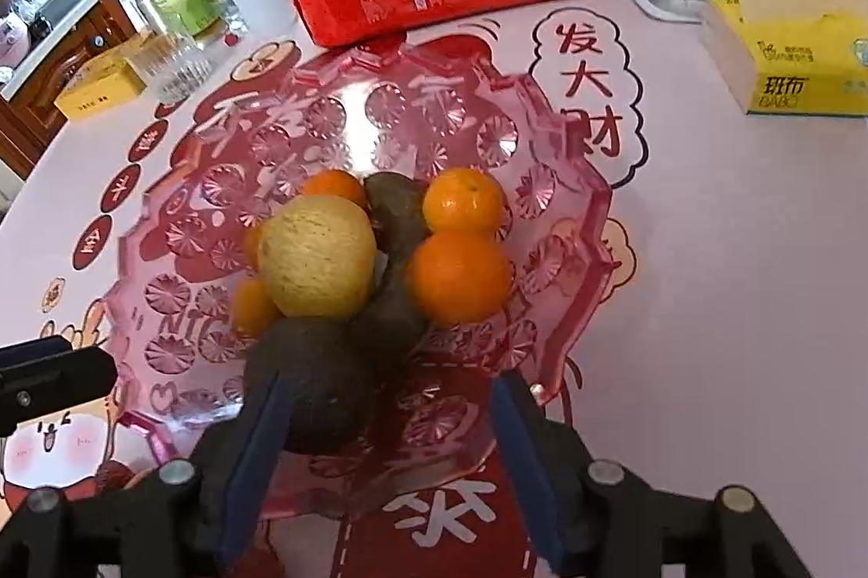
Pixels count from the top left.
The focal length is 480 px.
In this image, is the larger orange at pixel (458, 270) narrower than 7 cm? Yes.
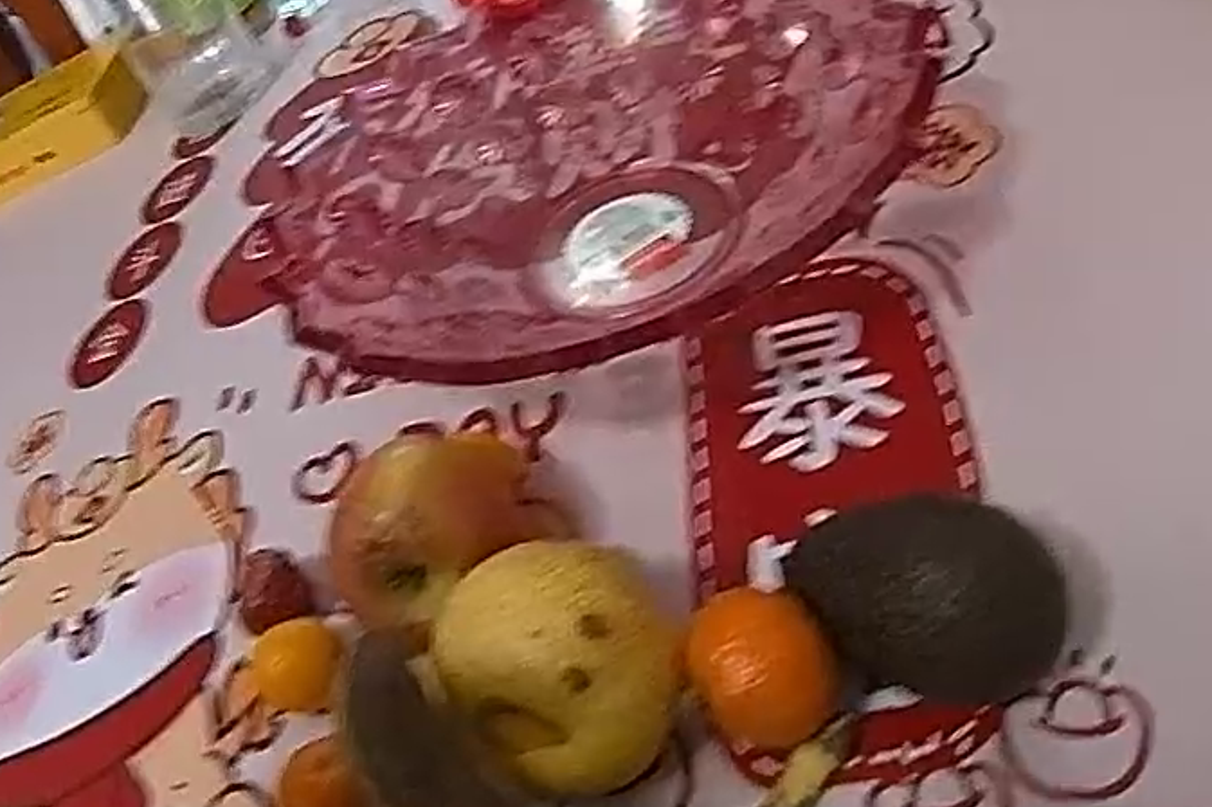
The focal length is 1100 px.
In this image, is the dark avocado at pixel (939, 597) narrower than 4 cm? No.
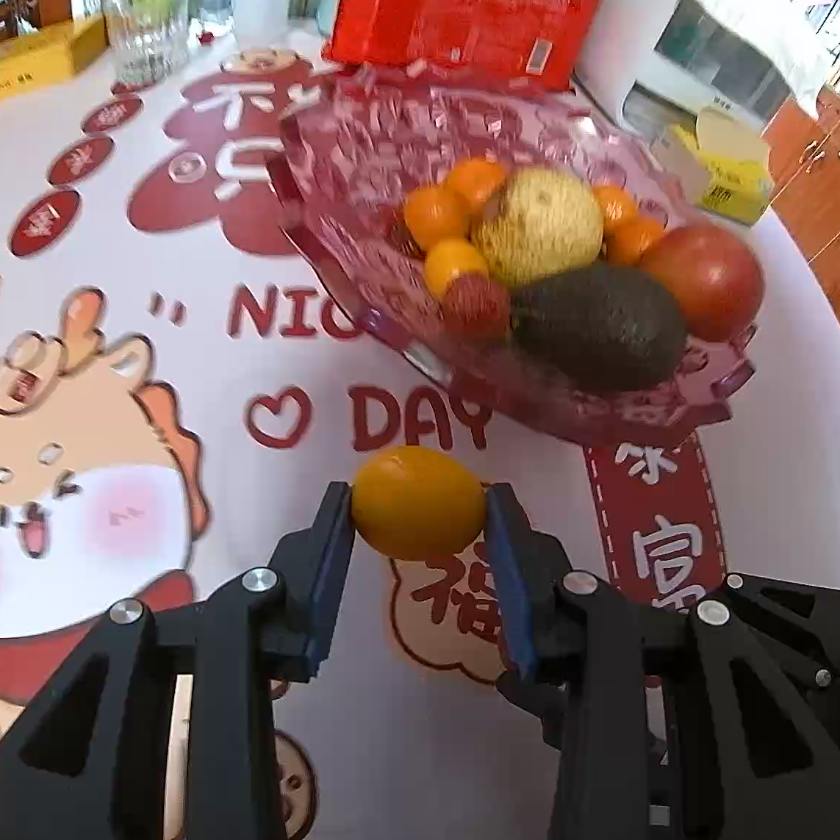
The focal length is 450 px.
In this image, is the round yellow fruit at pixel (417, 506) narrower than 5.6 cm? Yes.
